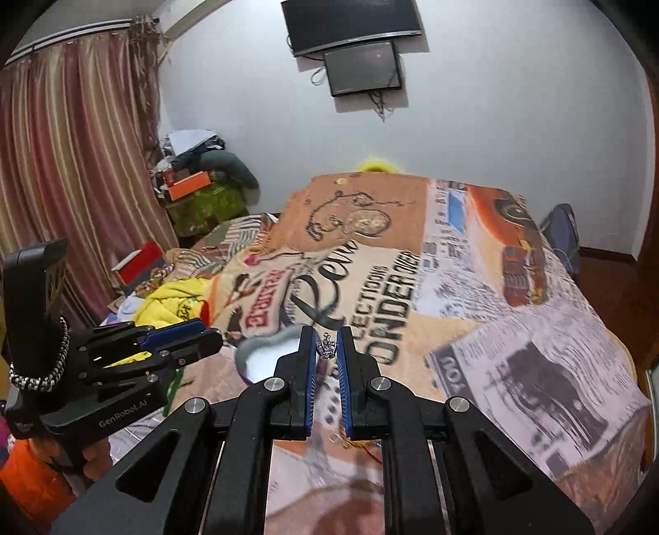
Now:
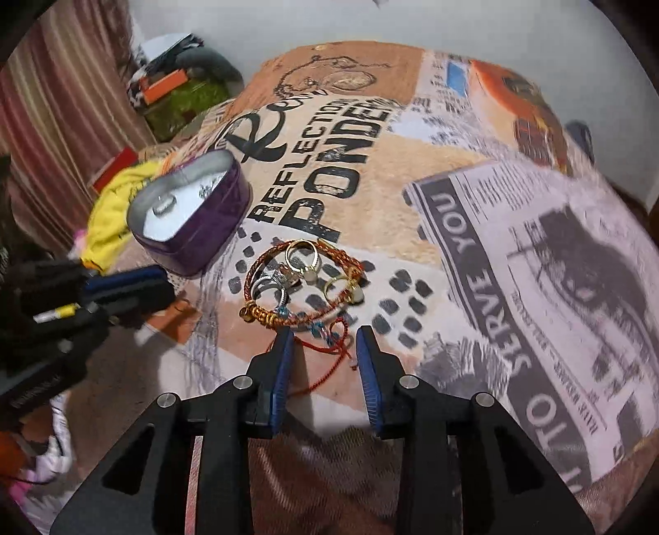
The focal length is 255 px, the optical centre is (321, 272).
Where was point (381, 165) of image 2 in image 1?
[410, 340]
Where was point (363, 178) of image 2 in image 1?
[400, 351]
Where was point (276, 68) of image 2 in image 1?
[306, 203]
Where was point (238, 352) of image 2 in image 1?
[340, 457]
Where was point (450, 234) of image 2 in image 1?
[450, 382]
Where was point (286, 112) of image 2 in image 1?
[338, 283]
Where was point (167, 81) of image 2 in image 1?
[191, 181]
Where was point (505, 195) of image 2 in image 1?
[485, 350]
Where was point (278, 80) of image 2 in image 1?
[308, 216]
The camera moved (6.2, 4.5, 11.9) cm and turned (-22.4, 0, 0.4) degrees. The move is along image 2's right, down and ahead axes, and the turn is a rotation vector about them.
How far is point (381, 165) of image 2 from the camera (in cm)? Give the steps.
Same point in image 1: (410, 340)
Lens distortion: too large to triangulate
Depth by eye: about 16.7 cm
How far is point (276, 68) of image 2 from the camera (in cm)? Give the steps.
Same point in image 1: (306, 203)
Lens distortion: too large to triangulate
Depth by eye: about 47.7 cm
